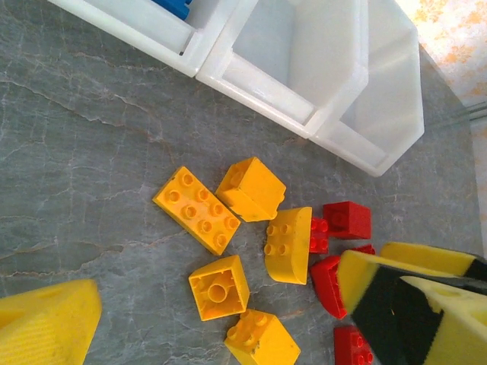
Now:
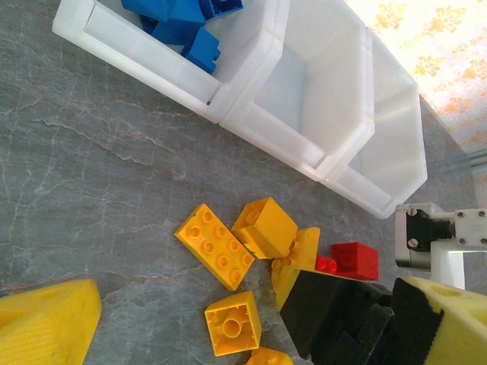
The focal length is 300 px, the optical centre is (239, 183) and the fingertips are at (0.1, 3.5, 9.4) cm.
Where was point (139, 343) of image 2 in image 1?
[120, 312]
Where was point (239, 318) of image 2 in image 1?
[224, 283]
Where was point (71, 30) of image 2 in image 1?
out of view
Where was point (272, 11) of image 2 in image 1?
out of view
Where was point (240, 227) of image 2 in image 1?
[225, 190]
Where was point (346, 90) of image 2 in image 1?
[338, 36]
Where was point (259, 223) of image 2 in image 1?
[244, 184]
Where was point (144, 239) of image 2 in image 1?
[120, 206]
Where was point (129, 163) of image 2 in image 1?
[97, 124]
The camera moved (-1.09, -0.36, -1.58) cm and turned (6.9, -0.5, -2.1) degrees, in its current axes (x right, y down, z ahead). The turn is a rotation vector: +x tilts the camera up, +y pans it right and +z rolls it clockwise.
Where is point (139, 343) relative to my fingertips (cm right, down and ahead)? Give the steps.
Match in image 1: (120, 312)
Lens distortion: small
Corrected for the turn = (120, 312) rotated by (-6.9, 0.5, 2.1) degrees = (110, 352)
Parallax in x = 110 − 139 = -29 px
Pixels from centre = 110 − 239 = -129 px
Depth = (focal length × move right − pixels from centre × move ahead) ÷ parallax = (300 × (-1.09) − (-129) × (-1.58)) ÷ (-29) = (-327 − 203.82) ÷ (-29) = -530.82 ÷ (-29) = 18.3 cm
Right of the camera ≈ -6.2 cm
Down from the camera ≈ 9.9 cm
From the fingertips = (right, down, depth) − fingertips = (-6.2, 9.9, 18.3) − (0.1, 3.5, 9.4) = (-6.3, 6.4, 8.9) cm
Between the fingers? no
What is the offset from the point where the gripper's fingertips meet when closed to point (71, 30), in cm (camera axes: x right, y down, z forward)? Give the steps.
Match in image 1: out of view, so can't triangulate
Estimated depth ≈ 17.6 cm
Right of the camera ≈ -10.0 cm
Down from the camera ≈ -9.1 cm
From the fingertips = (right, down, depth) − fingertips = (-10.0, -9.1, 17.6) − (0.1, 3.5, 9.4) = (-10.1, -12.6, 8.2) cm
Between the fingers? no
